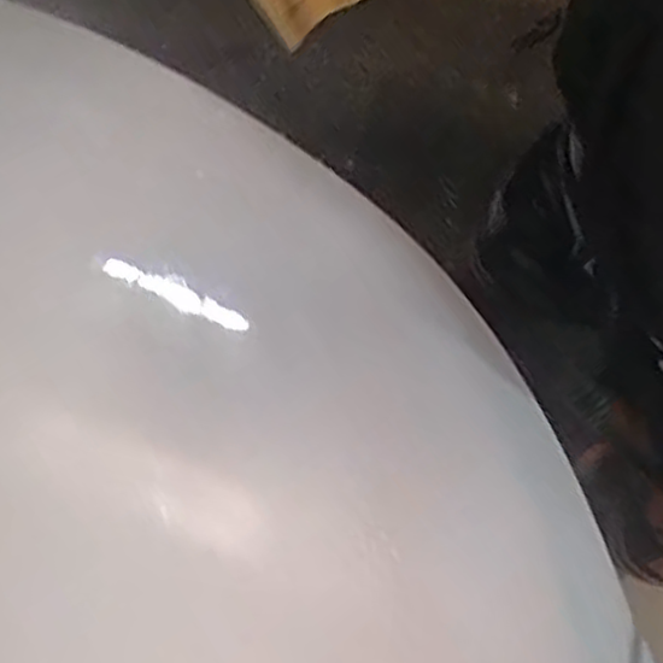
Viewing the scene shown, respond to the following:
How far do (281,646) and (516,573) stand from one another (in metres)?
0.157

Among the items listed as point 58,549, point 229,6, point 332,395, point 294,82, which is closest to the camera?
point 58,549

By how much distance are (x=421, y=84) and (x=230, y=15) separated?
407mm

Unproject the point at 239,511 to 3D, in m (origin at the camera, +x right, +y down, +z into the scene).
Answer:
(-0.062, 0.120, 0.595)

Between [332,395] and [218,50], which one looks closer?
[332,395]

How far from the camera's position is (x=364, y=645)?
0.576 metres

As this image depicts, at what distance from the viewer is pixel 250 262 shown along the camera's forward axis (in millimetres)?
626

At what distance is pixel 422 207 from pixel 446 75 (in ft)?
0.780

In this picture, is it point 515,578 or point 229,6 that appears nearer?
point 515,578

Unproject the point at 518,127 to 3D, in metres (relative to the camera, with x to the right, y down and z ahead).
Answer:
(0.335, -0.366, 1.551)

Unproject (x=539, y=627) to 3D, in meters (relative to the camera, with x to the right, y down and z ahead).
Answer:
(0.128, 0.181, 0.567)

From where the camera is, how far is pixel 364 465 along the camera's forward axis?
0.618 metres

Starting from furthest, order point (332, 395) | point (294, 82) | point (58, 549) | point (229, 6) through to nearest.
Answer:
point (229, 6)
point (294, 82)
point (332, 395)
point (58, 549)

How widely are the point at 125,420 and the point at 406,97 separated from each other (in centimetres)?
108.7

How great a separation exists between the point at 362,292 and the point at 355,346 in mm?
40

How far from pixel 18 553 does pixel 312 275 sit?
269 mm

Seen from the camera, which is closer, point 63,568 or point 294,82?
point 63,568

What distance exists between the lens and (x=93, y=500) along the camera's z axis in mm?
556

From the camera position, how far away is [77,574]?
1.785 feet

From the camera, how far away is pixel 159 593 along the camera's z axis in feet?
1.847

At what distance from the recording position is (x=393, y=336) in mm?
635

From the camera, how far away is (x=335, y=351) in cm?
63.2

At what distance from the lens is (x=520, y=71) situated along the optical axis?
5.024 feet
